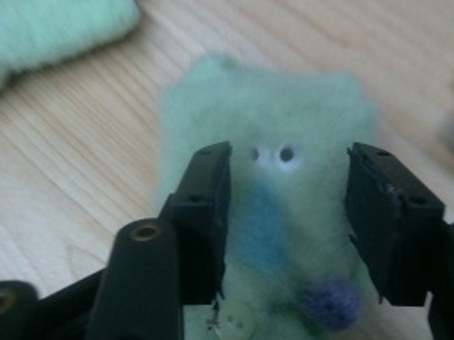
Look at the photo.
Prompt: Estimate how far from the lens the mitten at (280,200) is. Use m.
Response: about 0.107 m

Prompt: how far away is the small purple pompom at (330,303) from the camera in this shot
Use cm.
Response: about 10.2 cm

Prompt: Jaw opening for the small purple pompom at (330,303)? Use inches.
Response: about 0.6 in

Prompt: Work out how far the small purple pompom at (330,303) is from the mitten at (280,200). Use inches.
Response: about 1.3 in

